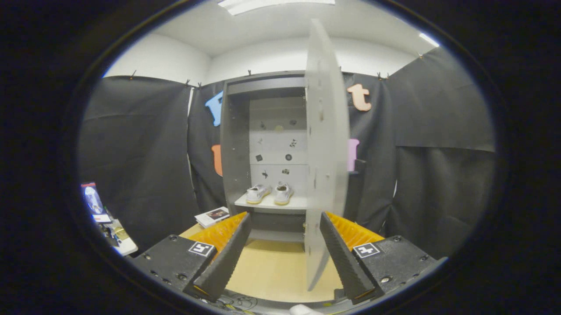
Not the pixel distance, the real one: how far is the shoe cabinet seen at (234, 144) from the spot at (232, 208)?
0.355 m
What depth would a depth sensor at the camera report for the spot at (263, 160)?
0.821 m
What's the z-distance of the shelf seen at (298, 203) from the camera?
0.610 m
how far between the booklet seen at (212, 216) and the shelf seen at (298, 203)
0.595 m
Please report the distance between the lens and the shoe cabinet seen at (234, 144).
0.653 m
